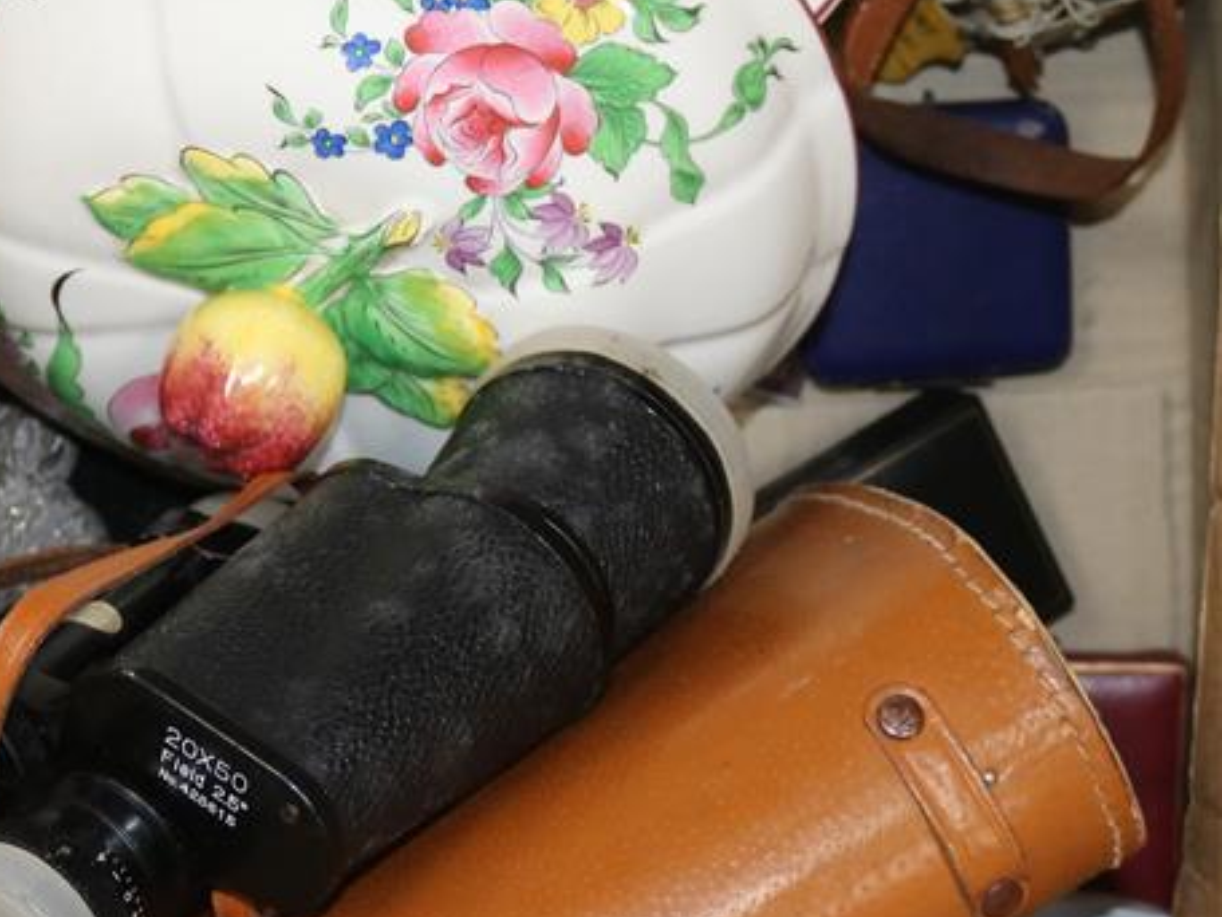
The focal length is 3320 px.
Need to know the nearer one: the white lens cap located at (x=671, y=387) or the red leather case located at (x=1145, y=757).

white lens cap

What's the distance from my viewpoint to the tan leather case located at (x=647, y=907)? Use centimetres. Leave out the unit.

70

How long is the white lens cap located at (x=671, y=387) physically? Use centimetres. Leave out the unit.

6

